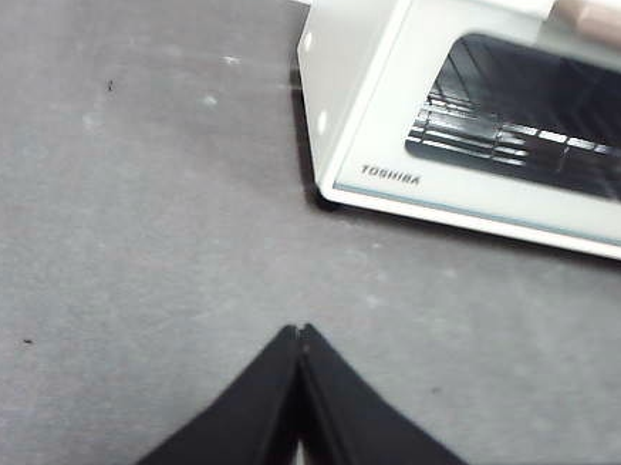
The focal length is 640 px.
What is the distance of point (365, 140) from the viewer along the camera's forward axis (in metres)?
0.397

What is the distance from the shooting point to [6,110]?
421 mm

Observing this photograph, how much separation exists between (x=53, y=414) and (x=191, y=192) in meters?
0.177

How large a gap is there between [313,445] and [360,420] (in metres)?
0.017

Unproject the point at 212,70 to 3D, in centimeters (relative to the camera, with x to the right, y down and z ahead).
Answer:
(-8.3, -13.8, 54.4)

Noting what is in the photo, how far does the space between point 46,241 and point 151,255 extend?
57 millimetres

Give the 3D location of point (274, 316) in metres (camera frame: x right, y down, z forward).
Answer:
(-0.020, 0.048, 0.367)

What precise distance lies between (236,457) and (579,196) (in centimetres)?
41.3

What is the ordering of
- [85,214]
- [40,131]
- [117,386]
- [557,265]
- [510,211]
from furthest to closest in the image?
1. [557,265]
2. [510,211]
3. [40,131]
4. [85,214]
5. [117,386]

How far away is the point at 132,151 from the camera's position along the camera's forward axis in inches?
17.02

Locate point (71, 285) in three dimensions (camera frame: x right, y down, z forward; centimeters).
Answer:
(-12.5, 2.8, 33.7)

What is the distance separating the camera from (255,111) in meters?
0.520

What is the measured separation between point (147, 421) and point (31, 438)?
4.8 centimetres

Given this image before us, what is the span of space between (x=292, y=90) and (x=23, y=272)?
0.303 metres

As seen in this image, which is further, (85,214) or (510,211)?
(510,211)

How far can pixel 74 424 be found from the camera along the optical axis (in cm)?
28.4

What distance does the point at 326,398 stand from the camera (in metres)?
0.098

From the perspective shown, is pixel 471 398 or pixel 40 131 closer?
pixel 471 398

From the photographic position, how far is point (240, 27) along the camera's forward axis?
62.1cm

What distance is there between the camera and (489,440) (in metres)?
0.353

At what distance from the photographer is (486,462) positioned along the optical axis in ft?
1.122

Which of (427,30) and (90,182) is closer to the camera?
(427,30)

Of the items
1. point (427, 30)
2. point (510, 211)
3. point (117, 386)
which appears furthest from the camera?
point (510, 211)
